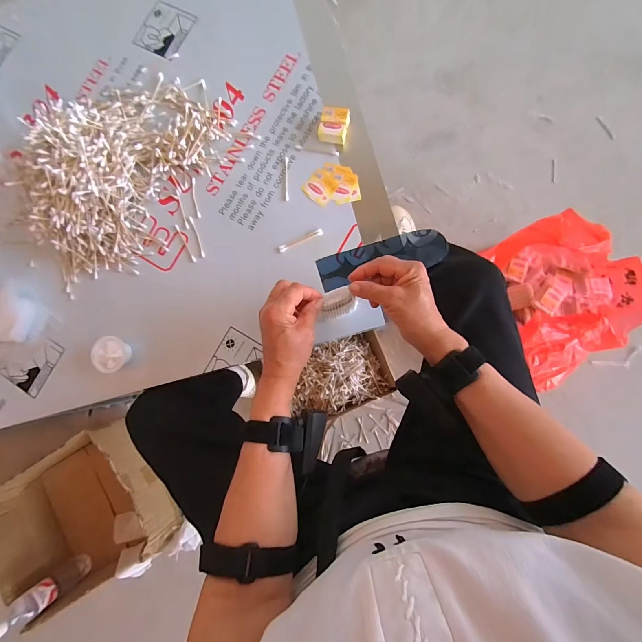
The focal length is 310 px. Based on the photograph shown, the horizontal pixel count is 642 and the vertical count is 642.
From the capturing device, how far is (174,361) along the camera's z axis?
52.7 cm

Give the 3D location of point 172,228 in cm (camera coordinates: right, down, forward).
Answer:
(-24.2, -15.1, 50.8)

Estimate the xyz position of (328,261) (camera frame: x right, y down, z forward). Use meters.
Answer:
(0.011, -0.092, 0.478)

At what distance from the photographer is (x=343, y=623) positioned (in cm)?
17.8

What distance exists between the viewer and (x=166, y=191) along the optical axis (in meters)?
0.51

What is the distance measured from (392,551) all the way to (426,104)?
1.10 m

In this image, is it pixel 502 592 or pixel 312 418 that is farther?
pixel 312 418

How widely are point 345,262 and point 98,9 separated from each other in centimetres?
67.5

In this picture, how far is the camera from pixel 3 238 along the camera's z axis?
54.0cm

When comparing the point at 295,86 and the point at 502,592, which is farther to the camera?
the point at 295,86

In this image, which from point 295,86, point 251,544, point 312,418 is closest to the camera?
point 251,544

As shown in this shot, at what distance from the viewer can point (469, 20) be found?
3.421ft

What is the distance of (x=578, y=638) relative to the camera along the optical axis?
0.498ft

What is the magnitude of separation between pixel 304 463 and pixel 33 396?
0.47m

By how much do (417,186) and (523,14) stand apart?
70.4cm

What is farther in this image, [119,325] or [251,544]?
[119,325]

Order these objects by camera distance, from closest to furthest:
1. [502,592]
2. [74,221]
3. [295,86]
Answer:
[502,592] < [74,221] < [295,86]

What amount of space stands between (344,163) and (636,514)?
0.51 meters

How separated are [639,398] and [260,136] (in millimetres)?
1087

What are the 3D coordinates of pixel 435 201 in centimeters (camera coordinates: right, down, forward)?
(34.1, -35.6, 92.9)

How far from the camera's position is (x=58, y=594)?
31.44 inches

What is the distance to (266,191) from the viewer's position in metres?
0.50

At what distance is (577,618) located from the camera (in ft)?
0.52
